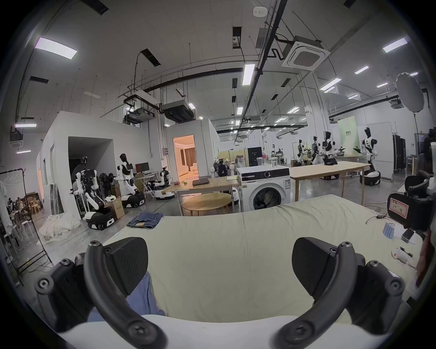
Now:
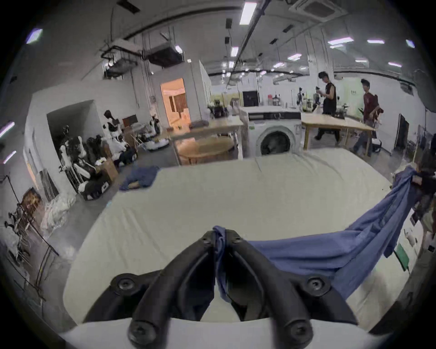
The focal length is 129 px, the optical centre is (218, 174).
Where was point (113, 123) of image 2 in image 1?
[127, 167]
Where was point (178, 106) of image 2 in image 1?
[188, 160]
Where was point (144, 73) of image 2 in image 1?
[160, 125]
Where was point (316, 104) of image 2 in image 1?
[315, 153]
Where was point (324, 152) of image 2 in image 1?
[308, 201]
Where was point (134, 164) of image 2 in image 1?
[140, 208]
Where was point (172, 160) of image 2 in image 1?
[175, 211]
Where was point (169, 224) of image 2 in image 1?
[163, 256]
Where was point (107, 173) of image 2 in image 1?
[115, 211]
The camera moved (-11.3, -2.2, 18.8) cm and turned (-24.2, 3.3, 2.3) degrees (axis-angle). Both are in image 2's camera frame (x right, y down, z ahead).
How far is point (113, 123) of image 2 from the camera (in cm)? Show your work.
In image 1: (127, 167)
Lens distortion: too large to triangulate
Estimated depth ≈ 236.1 cm
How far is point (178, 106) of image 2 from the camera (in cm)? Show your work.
In image 1: (188, 160)
Lens distortion: too large to triangulate
Estimated depth ≈ 529.2 cm
